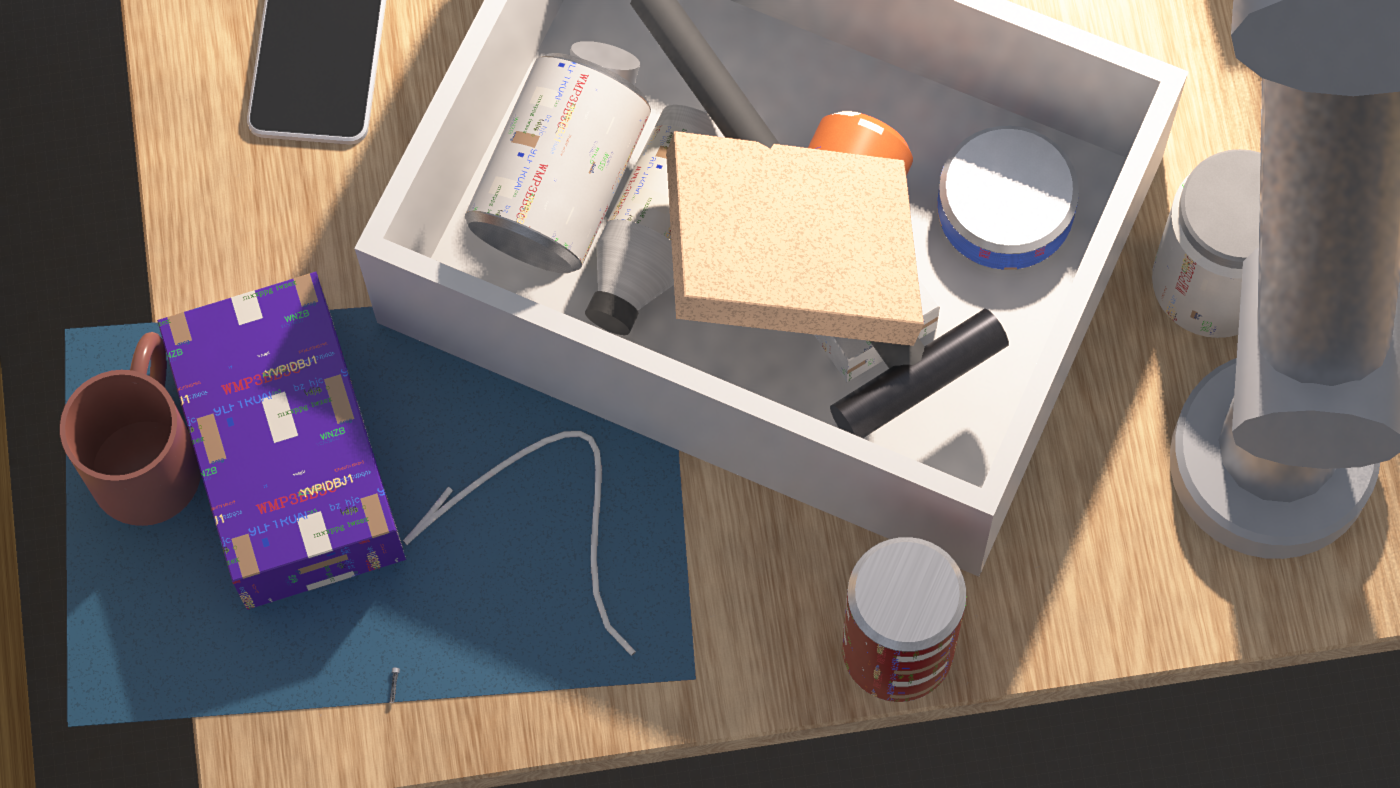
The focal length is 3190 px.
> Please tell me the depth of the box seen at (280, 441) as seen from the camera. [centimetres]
188 cm
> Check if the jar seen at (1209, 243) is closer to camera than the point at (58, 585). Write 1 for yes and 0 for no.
1
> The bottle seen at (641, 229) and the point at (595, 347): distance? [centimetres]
12 cm
